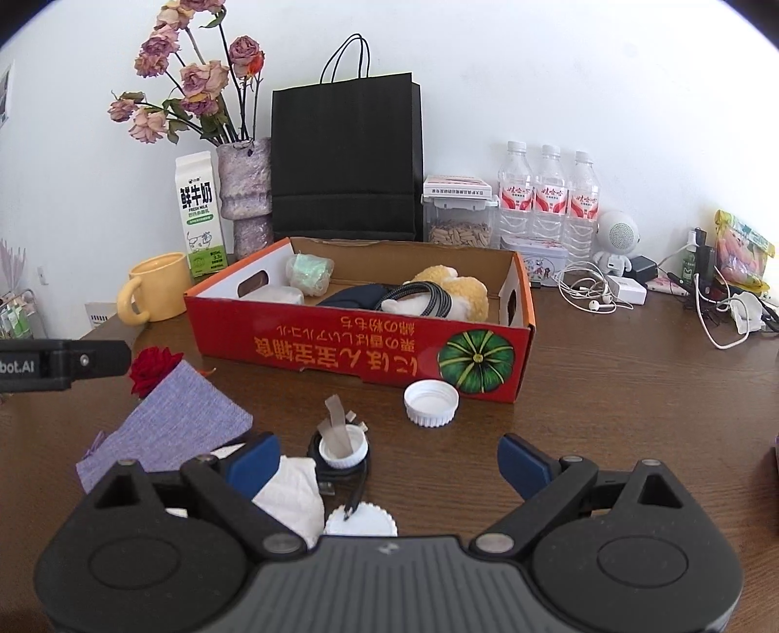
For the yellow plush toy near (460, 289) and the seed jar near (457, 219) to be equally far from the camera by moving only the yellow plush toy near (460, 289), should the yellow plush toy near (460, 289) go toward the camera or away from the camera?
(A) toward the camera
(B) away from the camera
B
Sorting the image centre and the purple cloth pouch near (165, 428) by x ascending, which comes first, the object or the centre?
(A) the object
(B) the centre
A
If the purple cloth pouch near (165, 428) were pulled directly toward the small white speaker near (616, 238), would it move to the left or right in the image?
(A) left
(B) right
B
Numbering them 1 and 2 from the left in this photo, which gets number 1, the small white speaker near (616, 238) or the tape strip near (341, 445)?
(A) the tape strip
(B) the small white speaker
A
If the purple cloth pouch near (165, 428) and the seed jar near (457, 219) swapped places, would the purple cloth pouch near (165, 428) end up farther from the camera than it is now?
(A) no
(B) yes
B
